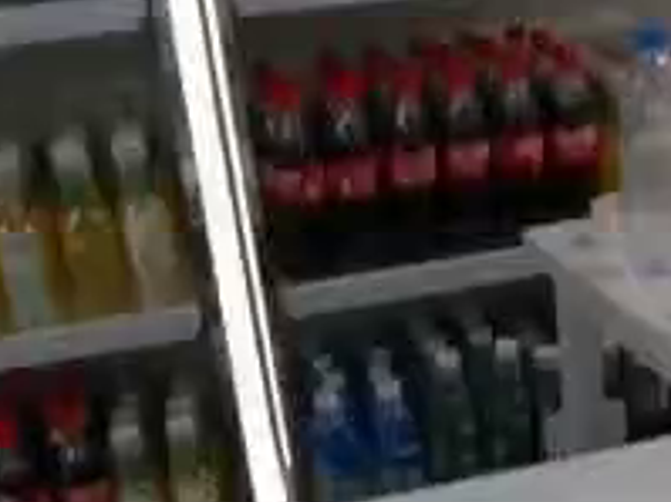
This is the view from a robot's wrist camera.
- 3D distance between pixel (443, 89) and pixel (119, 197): 413 millimetres.
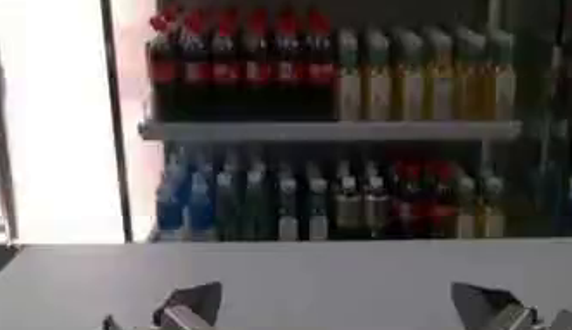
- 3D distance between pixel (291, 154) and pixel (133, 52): 692 millimetres.
